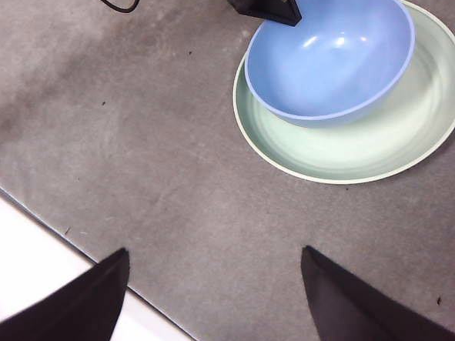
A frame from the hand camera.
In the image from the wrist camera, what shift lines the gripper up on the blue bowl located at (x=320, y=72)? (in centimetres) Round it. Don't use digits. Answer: Eleven centimetres to the right, then four centimetres up
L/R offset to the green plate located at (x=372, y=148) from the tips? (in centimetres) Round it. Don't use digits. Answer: Fourteen centimetres to the right
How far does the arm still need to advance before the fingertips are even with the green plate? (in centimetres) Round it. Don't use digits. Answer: Nineteen centimetres
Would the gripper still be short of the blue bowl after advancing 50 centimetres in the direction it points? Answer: No
